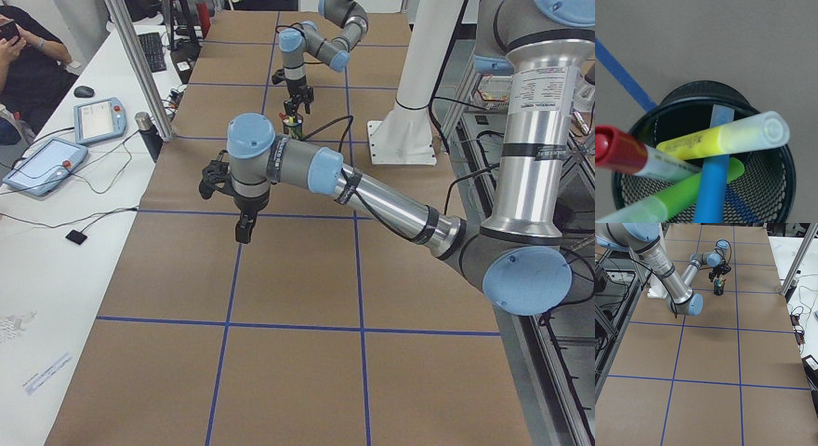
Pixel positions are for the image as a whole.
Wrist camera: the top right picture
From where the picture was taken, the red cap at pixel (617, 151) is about 121 mm away.
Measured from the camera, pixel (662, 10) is 235 mm away.
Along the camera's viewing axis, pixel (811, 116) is 249 mm out.
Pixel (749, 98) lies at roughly 247 mm from the camera.
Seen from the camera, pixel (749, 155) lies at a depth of 252 mm.
